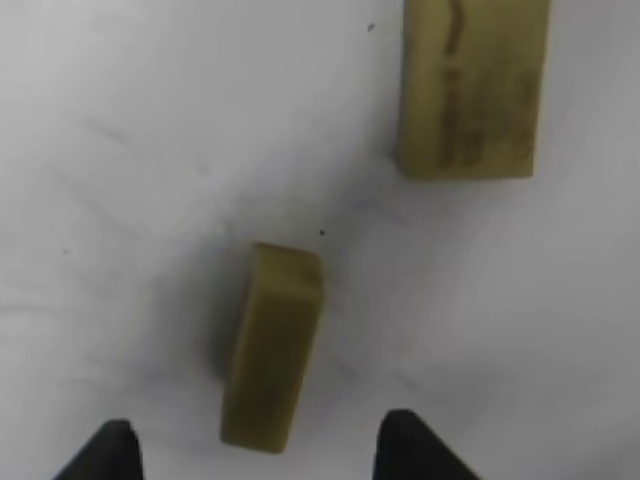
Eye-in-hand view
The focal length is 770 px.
**Ignore everything else; how wide is the small olive-tan eraser (cm)? Digits only.**
1.3

**Give me the longest visible dimension of the small olive-tan eraser. I need it in cm. Digits only.**
3.8

**Along the viewing direction, how far away is the small olive-tan eraser (cm)? Digits only.**
13.2

